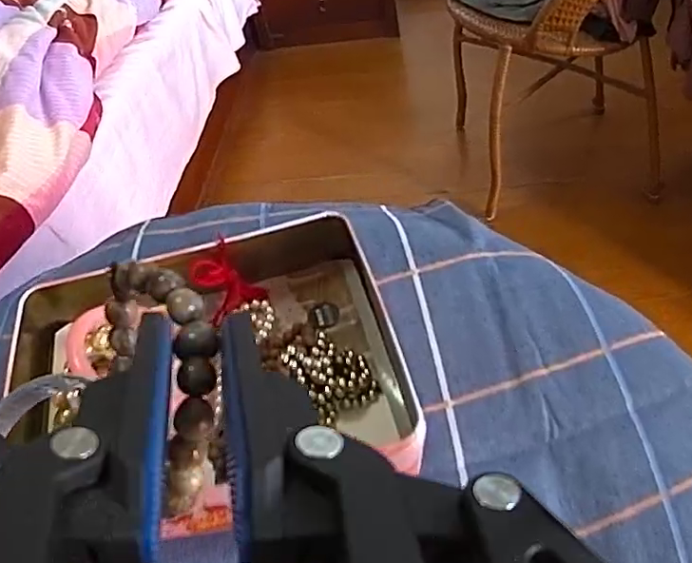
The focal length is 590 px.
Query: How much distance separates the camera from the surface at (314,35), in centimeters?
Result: Depth: 200.6 cm.
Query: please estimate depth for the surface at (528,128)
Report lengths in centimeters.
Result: Depth: 149.7 cm.
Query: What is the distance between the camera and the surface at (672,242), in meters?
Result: Somewhere near 1.146 m.
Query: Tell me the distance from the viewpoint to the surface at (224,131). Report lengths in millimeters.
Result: Around 1719 mm.
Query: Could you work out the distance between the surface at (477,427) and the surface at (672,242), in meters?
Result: ~1.097 m
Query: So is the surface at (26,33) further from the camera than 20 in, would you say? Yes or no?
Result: Yes.
